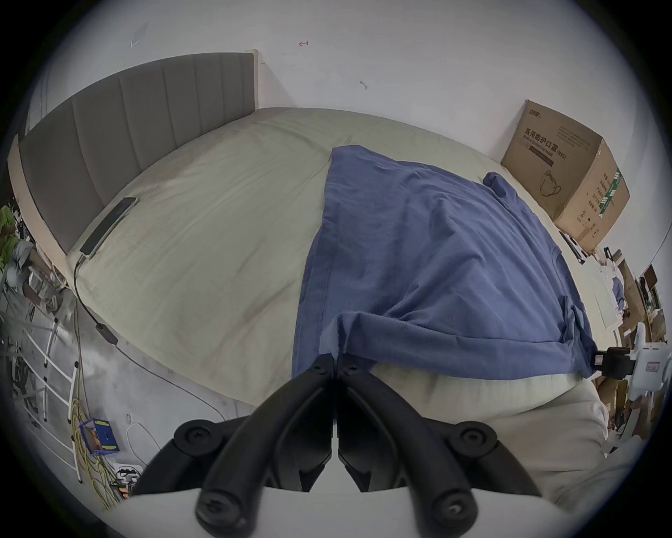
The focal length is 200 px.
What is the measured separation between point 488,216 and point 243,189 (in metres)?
0.447

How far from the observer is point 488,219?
30.3 centimetres

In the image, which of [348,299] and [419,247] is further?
[419,247]

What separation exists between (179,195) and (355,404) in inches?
15.88

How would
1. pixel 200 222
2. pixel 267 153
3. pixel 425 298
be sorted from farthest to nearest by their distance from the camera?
1. pixel 267 153
2. pixel 200 222
3. pixel 425 298

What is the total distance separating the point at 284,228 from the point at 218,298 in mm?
113

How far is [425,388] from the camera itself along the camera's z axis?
0.141m

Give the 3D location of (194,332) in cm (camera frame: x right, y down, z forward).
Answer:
(-13.0, 5.8, 14.6)

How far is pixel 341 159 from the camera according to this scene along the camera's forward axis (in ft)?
1.132

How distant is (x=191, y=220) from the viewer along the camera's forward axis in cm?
23.2

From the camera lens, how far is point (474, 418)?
4.80 inches

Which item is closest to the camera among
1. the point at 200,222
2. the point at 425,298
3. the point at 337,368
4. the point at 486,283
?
the point at 337,368

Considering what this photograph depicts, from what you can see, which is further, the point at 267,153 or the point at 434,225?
the point at 267,153

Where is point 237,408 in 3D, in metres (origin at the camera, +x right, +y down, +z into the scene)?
(-0.077, 0.108, 0.117)

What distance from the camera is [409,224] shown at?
255 millimetres

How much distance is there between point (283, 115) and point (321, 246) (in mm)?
811

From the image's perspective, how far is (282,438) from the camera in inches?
1.83

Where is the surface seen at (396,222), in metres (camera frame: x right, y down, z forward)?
(0.080, -0.063, 0.253)

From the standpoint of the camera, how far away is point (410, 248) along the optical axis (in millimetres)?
227

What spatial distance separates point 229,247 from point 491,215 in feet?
1.505

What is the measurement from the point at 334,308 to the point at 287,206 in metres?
0.166

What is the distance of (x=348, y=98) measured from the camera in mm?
795

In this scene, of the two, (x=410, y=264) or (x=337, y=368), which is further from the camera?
(x=410, y=264)
